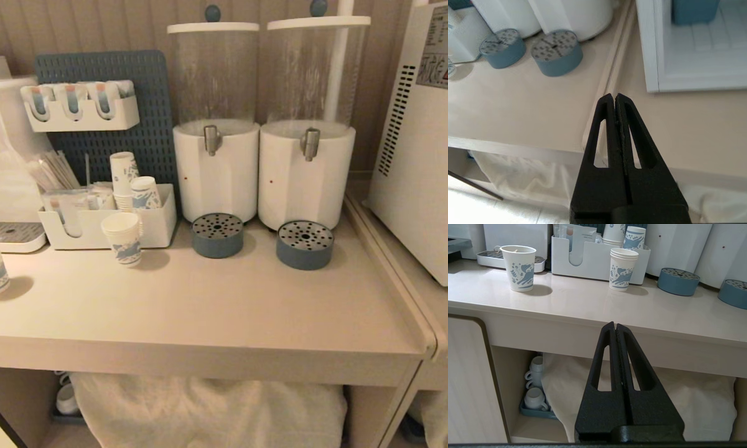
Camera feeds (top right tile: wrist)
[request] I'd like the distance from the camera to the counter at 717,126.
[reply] Looks like 35.8 centimetres.
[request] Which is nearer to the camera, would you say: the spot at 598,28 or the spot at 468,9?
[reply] Going with the spot at 598,28.
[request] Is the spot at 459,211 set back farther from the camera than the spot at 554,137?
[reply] yes
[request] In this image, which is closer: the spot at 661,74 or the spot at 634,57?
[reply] Going with the spot at 661,74.
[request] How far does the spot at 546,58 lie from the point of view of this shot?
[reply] That's 50.9 centimetres.
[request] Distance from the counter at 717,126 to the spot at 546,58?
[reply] About 37.8 centimetres, straight-line.
